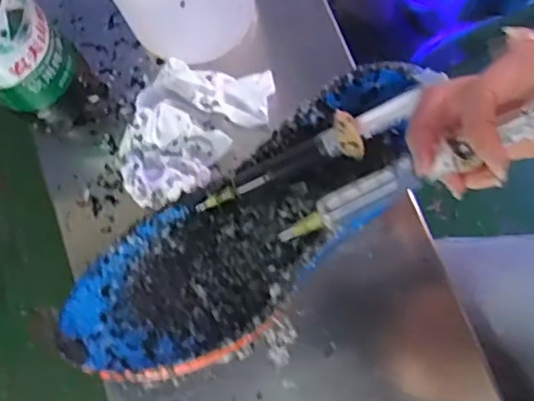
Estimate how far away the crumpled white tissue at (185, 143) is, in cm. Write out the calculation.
Endpoints: (129, 195), (270, 71)
True size: about 13.1 cm
Size in the image = sqrt((270 - 129)^2 + (195 - 71)^2) = 188 px
Focal length: about 600 px
Distance from the camera = focal length * true size / size in the image = 600 * 13.1 / 188 = 41.8 cm
